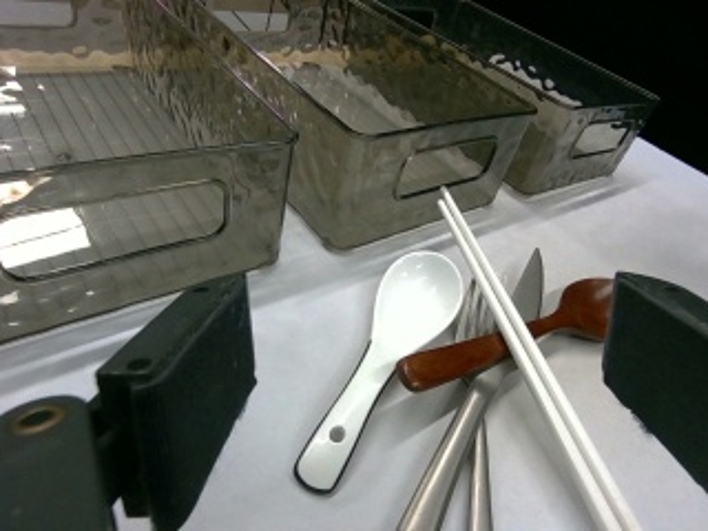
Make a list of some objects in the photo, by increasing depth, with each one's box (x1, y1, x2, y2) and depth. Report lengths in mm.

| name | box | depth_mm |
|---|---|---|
| silver metal knife | [398, 248, 544, 531] | 176 |
| white chopstick | [438, 188, 639, 529] | 185 |
| white spoon | [294, 250, 462, 493] | 249 |
| silver metal fork | [398, 281, 496, 531] | 260 |
| brown wooden spoon | [396, 279, 613, 392] | 265 |
| clear gray plastic bin | [369, 0, 657, 195] | 359 |
| clear gray plastic bin | [212, 0, 535, 250] | 429 |

